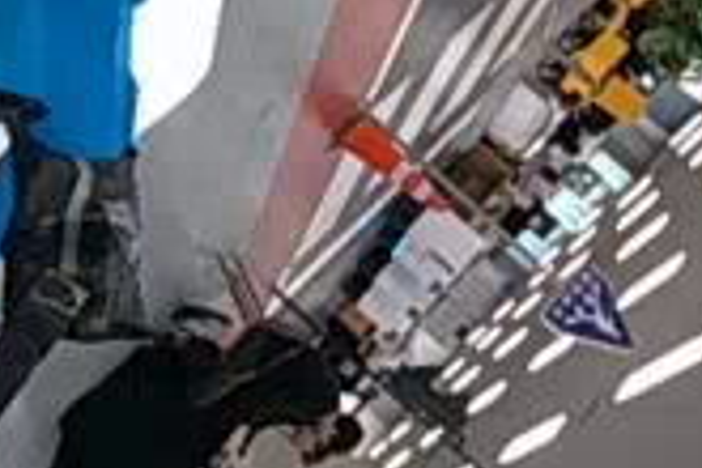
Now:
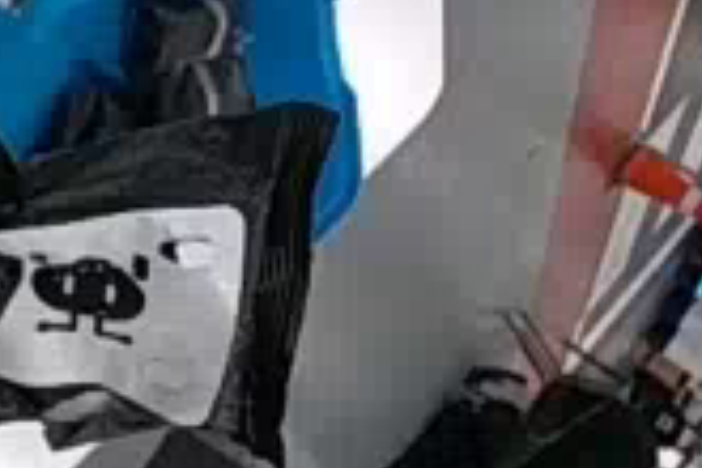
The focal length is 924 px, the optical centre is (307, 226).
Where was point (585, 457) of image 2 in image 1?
[275, 396]
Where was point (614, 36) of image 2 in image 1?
[358, 9]
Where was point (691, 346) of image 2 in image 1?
[381, 301]
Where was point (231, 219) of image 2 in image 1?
moved
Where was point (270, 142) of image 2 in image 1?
moved
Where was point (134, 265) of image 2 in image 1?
moved
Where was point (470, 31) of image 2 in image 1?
out of view
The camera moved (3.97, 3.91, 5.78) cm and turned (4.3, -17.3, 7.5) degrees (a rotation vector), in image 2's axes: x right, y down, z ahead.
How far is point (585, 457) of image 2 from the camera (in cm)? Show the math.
Match in image 1: (275, 396)
Lens distortion: small
With the camera's turn undone = (275, 396) rotated by (-4.3, 17.3, -7.5) degrees = (590, 461)
Shift in x = 590 - 585 = 5 px, too small to triangulate
Depth ≈ 471.8 cm
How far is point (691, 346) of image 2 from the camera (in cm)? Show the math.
Match in image 1: (381, 301)
Lens distortion: small
With the camera's turn undone = (381, 301) rotated by (-4.3, 17.3, -7.5) degrees = (695, 350)
Shift in x = 695 - 691 = 4 px, too small to triangulate
Depth ≈ 860.7 cm
